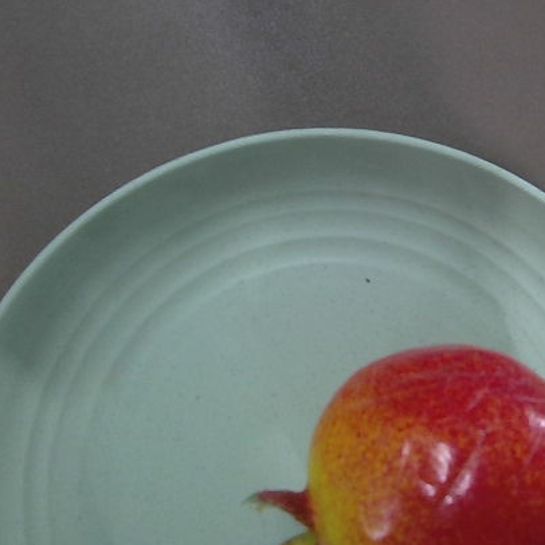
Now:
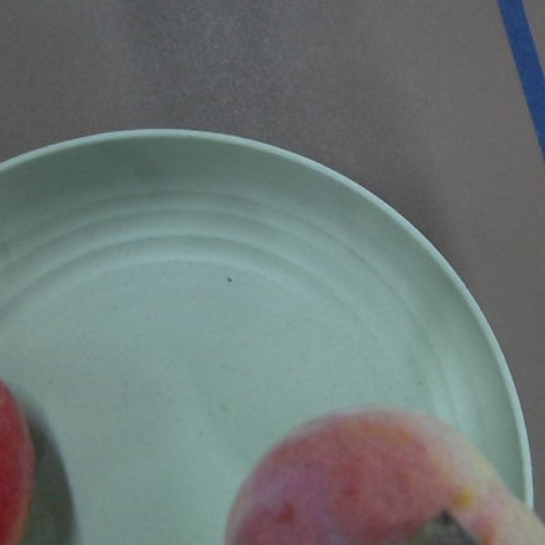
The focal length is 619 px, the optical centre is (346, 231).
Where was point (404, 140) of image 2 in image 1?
[538, 114]
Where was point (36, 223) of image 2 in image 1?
[168, 238]
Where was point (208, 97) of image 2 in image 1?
[325, 86]
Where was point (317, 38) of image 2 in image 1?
[435, 10]
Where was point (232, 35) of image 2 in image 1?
[344, 16]
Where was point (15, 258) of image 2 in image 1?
[149, 275]
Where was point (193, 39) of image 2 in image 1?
[304, 25]
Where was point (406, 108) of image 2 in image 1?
[537, 78]
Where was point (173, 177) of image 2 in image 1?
[303, 178]
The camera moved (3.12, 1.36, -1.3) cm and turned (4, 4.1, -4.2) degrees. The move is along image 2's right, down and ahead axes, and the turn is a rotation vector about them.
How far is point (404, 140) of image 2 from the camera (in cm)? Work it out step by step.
In image 1: (538, 114)
Lens distortion: small
With the camera's turn undone = (538, 114) rotated by (-4, -4.1, 4.2) degrees = (495, 172)
Disparity in x = 495 - 404 = 91 px
Pixels from centre = 495 - 346 = 149 px
Depth = (focal length × move right - pixels from centre × move ahead) / disparity = (619 × 3.12 - 149 × (-1.3)) / 91 = (1931.28 - (-193.7)) / 91 = 2124.98 / 91 = 23.4 cm
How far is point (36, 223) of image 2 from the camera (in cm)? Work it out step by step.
In image 1: (168, 238)
Lens distortion: small
With the camera's turn undone = (168, 238) rotated by (-4, -4.1, 4.2) degrees = (117, 267)
Disparity in x = 117 - 36 = 81 px
Pixels from centre = 117 - 346 = -229 px
Depth = (focal length × move right - pixels from centre × move ahead) / disparity = (619 × 3.12 - (-229) × (-1.3)) / 81 = (1931.28 - 297.7) / 81 = 1633.58 / 81 = 20.2 cm
